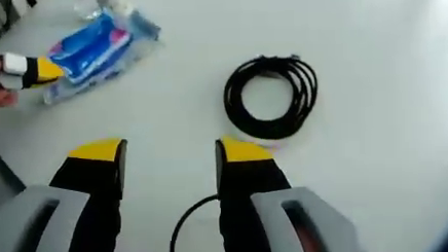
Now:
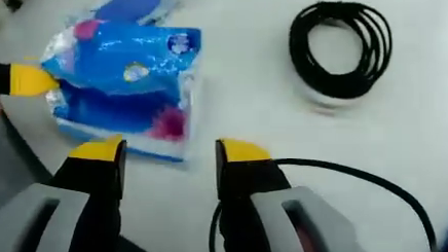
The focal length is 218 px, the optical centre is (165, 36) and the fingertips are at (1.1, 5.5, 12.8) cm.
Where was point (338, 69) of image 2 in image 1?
[268, 115]
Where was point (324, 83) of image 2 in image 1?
[252, 128]
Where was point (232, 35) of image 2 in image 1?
[179, 86]
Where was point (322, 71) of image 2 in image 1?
[251, 118]
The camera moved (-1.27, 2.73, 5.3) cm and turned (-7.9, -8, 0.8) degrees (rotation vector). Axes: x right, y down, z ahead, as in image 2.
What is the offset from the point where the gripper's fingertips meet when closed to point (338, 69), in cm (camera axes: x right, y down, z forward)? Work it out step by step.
Same point in image 1: (268, 115)
Lens distortion: too large to triangulate
Depth ≈ 15.1 cm
Right of the camera ≈ 15.8 cm
Down from the camera ≈ 3.0 cm
Offset = (right, down, depth) − fingertips = (15.8, 3.0, 15.1) − (1.1, 5.5, 12.8) = (14.7, -2.5, 2.3) cm
If I closed now, would that point be between the fingertips? no
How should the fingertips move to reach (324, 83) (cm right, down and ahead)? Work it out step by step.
Same point in image 1: (252, 128)
Lens distortion: too large to triangulate
Depth ≈ 14.2 cm
Right of the camera ≈ 13.1 cm
Down from the camera ≈ 3.9 cm
Offset = (right, down, depth) − fingertips = (13.1, 3.9, 14.2) − (1.1, 5.5, 12.8) = (12.0, -1.6, 1.4) cm
If I closed now, would that point be between the fingertips? no
